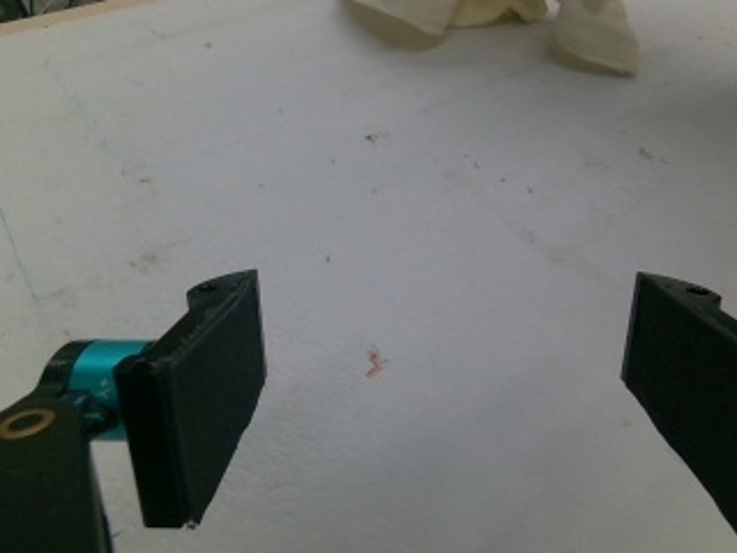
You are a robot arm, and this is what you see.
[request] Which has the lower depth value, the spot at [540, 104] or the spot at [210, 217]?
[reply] The spot at [210, 217].
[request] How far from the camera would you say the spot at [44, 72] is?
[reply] Approximately 32 cm.
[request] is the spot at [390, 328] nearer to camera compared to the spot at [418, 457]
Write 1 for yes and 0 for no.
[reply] 0
